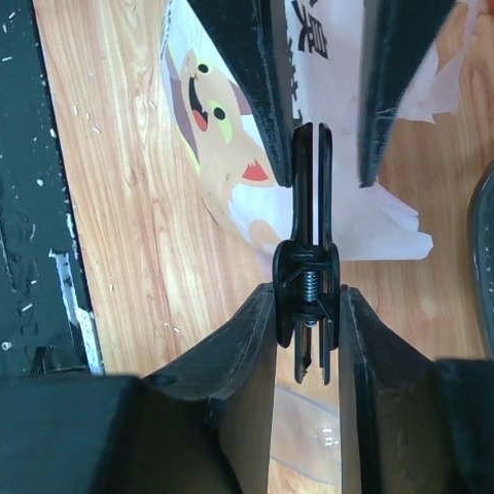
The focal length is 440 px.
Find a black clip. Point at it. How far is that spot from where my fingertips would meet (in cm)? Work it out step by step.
Where the fingertips would meet: at (287, 298), depth ≈ 14.9 cm
Black clip: at (305, 257), depth ≈ 14.0 cm
Forward = object depth - fingertip depth = 14.0 - 14.9 = -0.9 cm
Right of the fingertips ≈ 0.6 cm
Down from the fingertips ≈ -1.4 cm
Total distance = √(forward² + right² + down²) = √((-0.9)² + 0.6² + (-1.4)²) = 1.8 cm
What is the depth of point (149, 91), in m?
0.37
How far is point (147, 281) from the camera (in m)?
0.39
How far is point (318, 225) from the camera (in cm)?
14.4
